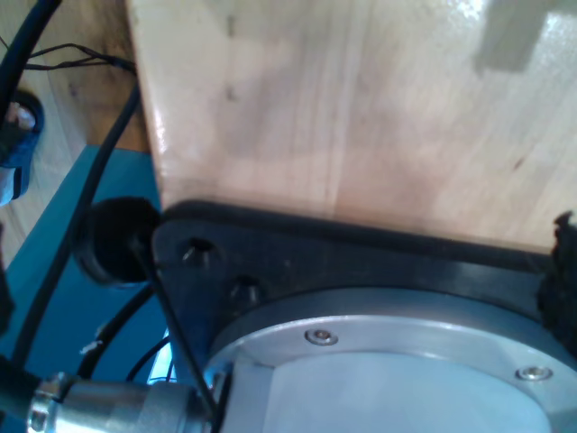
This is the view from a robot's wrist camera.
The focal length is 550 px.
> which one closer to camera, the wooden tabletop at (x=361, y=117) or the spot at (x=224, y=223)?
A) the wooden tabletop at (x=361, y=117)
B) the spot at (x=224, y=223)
A
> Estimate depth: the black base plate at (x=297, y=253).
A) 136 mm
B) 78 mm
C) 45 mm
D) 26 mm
A
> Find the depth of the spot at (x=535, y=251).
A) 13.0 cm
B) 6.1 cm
A
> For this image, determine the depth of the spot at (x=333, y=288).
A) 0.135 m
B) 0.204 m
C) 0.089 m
A
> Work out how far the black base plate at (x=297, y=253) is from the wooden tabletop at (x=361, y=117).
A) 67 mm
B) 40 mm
B
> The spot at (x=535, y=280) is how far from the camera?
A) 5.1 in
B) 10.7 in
A
